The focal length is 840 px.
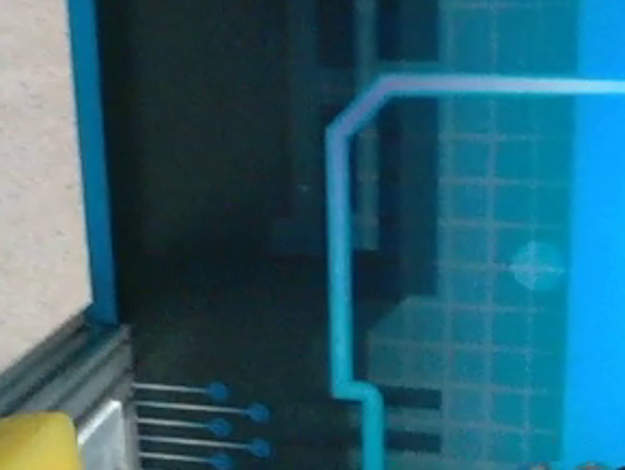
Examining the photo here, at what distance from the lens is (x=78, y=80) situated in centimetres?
71.8

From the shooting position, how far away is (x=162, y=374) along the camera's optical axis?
0.821m

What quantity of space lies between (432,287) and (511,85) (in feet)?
0.618

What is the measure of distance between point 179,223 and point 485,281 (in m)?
0.278

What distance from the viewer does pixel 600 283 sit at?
701 millimetres

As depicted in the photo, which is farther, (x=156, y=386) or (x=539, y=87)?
(x=156, y=386)

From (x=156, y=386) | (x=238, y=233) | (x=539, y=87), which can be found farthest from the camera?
(x=156, y=386)

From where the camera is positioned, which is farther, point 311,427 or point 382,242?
point 311,427

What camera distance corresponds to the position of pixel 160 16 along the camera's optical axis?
72.0 cm

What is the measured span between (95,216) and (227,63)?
0.185m

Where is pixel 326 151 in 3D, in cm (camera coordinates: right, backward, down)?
(1.2, -72.2, -7.2)

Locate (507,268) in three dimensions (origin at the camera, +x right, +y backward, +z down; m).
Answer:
(0.166, -0.715, 0.027)

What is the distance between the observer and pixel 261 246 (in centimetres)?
76.1

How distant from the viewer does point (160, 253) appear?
0.785 meters

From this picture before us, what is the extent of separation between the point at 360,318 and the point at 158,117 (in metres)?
0.254

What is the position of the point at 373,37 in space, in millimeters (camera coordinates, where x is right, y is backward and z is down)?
(51, -684, -164)

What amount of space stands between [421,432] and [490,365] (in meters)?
0.092

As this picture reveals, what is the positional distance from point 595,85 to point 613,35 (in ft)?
0.135

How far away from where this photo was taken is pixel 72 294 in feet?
2.331

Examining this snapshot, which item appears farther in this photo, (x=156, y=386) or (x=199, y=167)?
(x=156, y=386)

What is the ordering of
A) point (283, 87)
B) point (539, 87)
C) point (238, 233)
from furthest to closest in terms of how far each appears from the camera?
point (238, 233)
point (283, 87)
point (539, 87)

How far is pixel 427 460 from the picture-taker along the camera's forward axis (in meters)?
0.785

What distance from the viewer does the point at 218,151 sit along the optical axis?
744 millimetres
